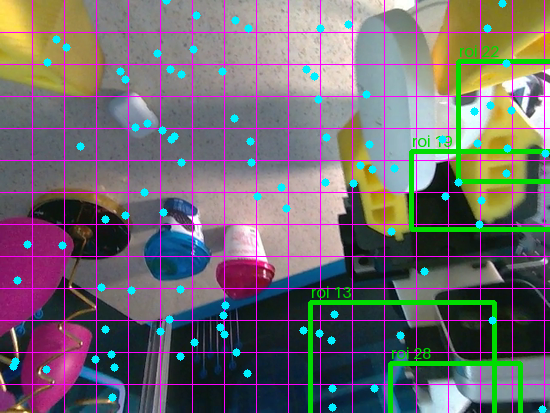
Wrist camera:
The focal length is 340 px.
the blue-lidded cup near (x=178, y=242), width 9.1 cm
